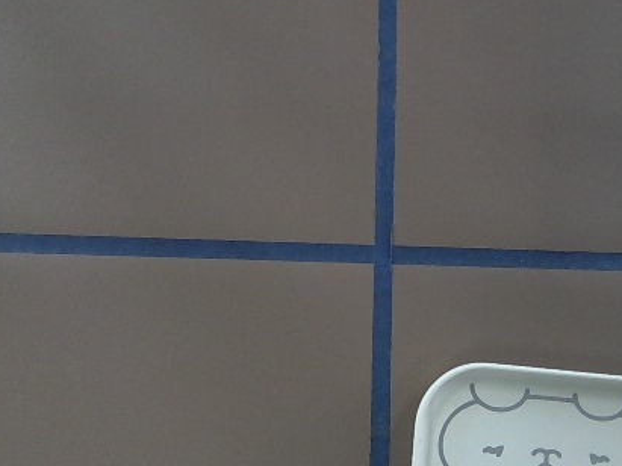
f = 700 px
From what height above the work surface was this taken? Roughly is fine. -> It's 37 cm up.
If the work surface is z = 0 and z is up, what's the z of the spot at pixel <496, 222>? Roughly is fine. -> It's 0 cm up.
